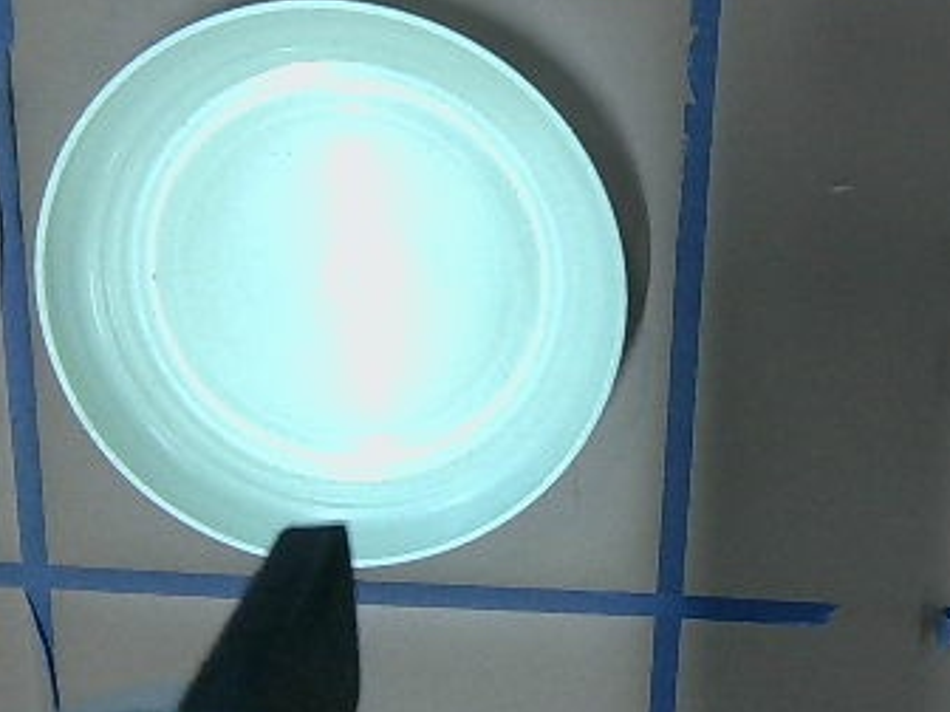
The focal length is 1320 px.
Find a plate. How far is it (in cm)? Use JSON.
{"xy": [332, 250], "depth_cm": 45.7}
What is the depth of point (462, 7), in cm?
44.1
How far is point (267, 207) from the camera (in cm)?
45.3
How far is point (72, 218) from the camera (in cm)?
44.3
